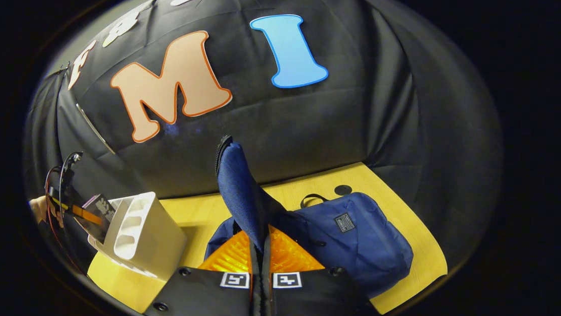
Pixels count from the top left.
> How far into the scene is pixel x=216, y=198, counting from the camera?
around 21.4in
> What distance separates pixel x=358, y=89 from the camera?
around 16.9in
> Between pixel x=243, y=259 and pixel x=199, y=134, which is at greater depth?
pixel x=199, y=134
> Tell me the distance from the camera to pixel x=292, y=92.
around 16.0in
> Find how much deeper pixel x=281, y=67 is than pixel x=284, y=261 in this image.
around 11.2in
